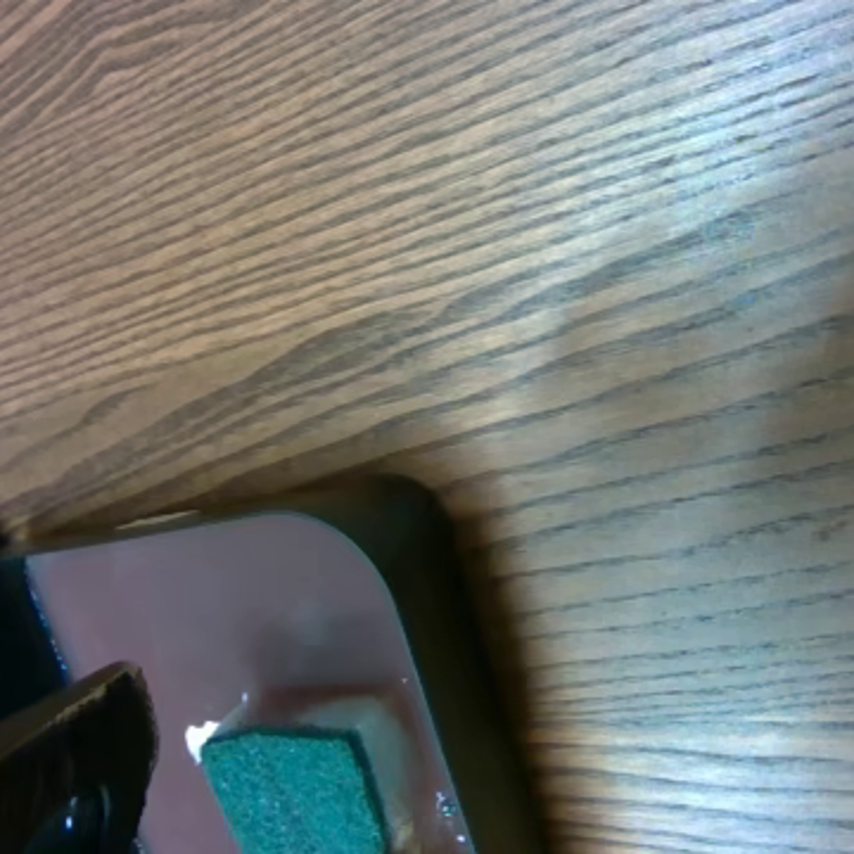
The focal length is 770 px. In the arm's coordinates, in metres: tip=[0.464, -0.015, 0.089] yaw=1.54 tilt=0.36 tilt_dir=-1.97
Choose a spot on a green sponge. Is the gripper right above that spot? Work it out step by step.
Green sponge: pixel (292, 779)
Where the gripper would land: (654, 460)
Offset right in the picture ≈ -0.087 m
Offset up in the picture ≈ -0.093 m
Picture right, in the arm's axes = (cos(yaw), sin(yaw)) = (cos(1.54), sin(1.54)) = (0.031, 1.000)
Picture up, in the arm's axes = (-sin(yaw), cos(yaw)) = (-1.000, 0.031)
Move = offset right × picture right + offset up × picture up = -0.087 × (0.031, 1.000) + (-0.093) × (-1.000, 0.031) = (0.090, -0.090) m
New position = tip + move = (0.464, -0.015) + (0.090, -0.090) = (0.554, -0.105) m
Length of the move = √(0.090² + (-0.090)²) = 0.127 m
Lined up (within 0.02 m)? 0.127 ≥ 0.02, so no
